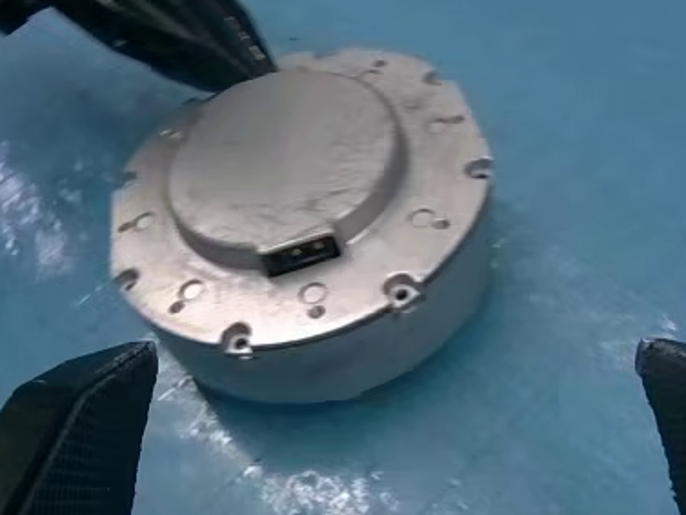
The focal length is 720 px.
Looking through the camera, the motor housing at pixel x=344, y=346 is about 159 millimeters away.
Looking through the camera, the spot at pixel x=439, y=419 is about 188 millimeters away.
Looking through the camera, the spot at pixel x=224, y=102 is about 190 millimeters away.
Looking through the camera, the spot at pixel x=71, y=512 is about 70 millimeters away.
